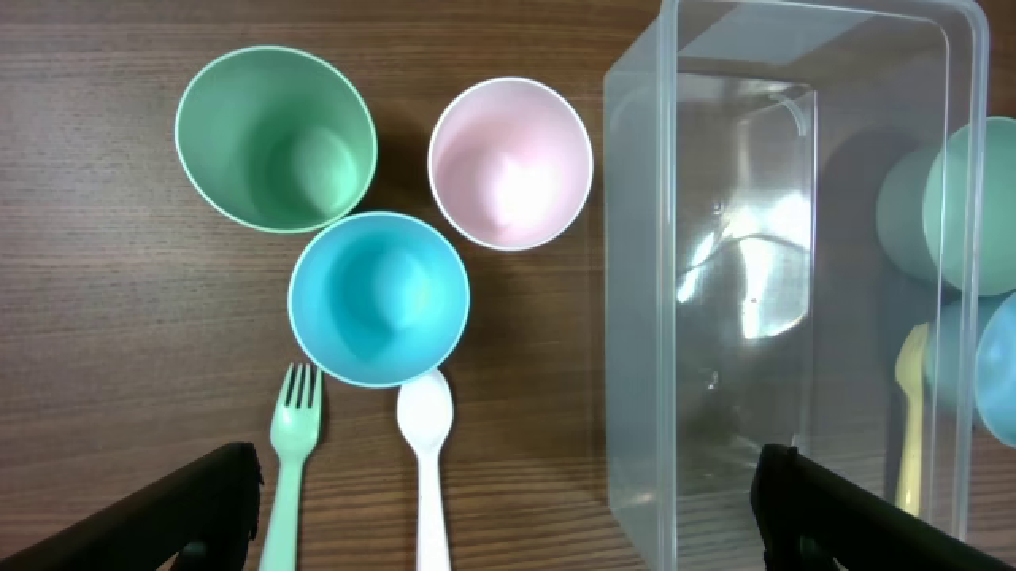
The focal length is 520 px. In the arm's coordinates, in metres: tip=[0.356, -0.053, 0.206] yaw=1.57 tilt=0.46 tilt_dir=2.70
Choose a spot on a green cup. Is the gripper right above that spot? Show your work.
Green cup: at (277, 137)
Going straight down, the gripper lands at: (443, 349)
Error right in the image ≈ -0.084 m
Error up in the image ≈ 0.105 m
Image right, in the arm's axes = (cos(yaw), sin(yaw)) = (cos(1.57), sin(1.57)) = (0.001, 1.000)
Image up, in the arm's axes = (-sin(yaw), cos(yaw)) = (-1.000, 0.001)
Move = error right · image right + error up · image up = -0.084 · (0.001, 1.000) + 0.105 · (-1.000, 0.001) = (-0.105, -0.084) m
Goal = tip + move = (0.356, -0.053) + (-0.105, -0.084) = (0.251, -0.137) m
Distance to move = √((-0.105)² + (-0.084)²) = 0.134 m
Lined up (within 0.02 m)? 0.134 ≥ 0.02, so no
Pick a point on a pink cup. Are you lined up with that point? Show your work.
Pink cup: at (510, 157)
Going straight down, the gripper lands at: (443, 349)
Error right in the image ≈ 0.046 m
Error up in the image ≈ 0.102 m
Image right, in the arm's axes = (cos(yaw), sin(yaw)) = (cos(1.57), sin(1.57)) = (0.001, 1.000)
Image up, in the arm's axes = (-sin(yaw), cos(yaw)) = (-1.000, 0.001)
Move = error right · image right + error up · image up = 0.046 · (0.001, 1.000) + 0.102 · (-1.000, 0.001) = (-0.102, 0.046) m
Goal = tip + move = (0.356, -0.053) + (-0.102, 0.046) = (0.254, -0.007) m
Distance to move = √((-0.102)² + 0.046²) = 0.112 m
Lined up (within 0.02 m)? 0.112 ≥ 0.02, so no
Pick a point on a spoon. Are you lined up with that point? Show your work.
Spoon: at (424, 413)
Going straight down, the gripper lands at: (443, 349)
Error right in the image ≈ -0.004 m
Error up in the image ≈ -0.051 m
Image right, in the arm's axes = (cos(yaw), sin(yaw)) = (cos(1.57), sin(1.57)) = (0.001, 1.000)
Image up, in the arm's axes = (-sin(yaw), cos(yaw)) = (-1.000, 0.001)
Move = error right · image right + error up · image up = -0.004 · (0.001, 1.000) + (-0.051) · (-1.000, 0.001) = (0.051, -0.004) m
Goal = tip + move = (0.356, -0.053) + (0.051, -0.004) = (0.407, -0.057) m
Distance to move = √(0.051² + (-0.004)²) = 0.051 m
Lined up (within 0.02 m)? 0.051 ≥ 0.02, so no
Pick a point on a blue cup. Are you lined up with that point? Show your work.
Blue cup: at (378, 284)
Going straight down, the gripper lands at: (443, 349)
Error right in the image ≈ -0.031 m
Error up in the image ≈ 0.026 m
Image right, in the arm's axes = (cos(yaw), sin(yaw)) = (cos(1.57), sin(1.57)) = (0.001, 1.000)
Image up, in the arm's axes = (-sin(yaw), cos(yaw)) = (-1.000, 0.001)
Move = error right · image right + error up · image up = -0.031 · (0.001, 1.000) + 0.026 · (-1.000, 0.001) = (-0.026, -0.031) m
Goal = tip + move = (0.356, -0.053) + (-0.026, -0.031) = (0.330, -0.084) m
Distance to move = √((-0.026)² + (-0.031)²) = 0.040 m
Lined up (within 0.02 m)? 0.040 ≥ 0.02, so no
